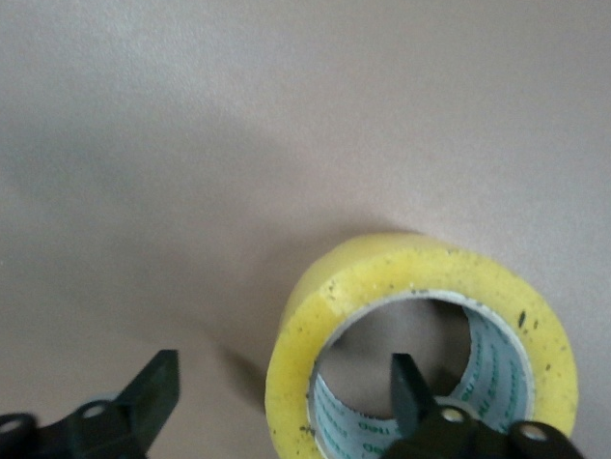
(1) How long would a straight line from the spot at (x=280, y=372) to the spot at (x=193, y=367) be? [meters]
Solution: My estimate is 0.074 m.
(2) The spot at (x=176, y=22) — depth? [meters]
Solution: Maybe 0.163 m.
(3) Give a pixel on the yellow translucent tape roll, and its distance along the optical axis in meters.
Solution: (x=422, y=335), 0.171 m
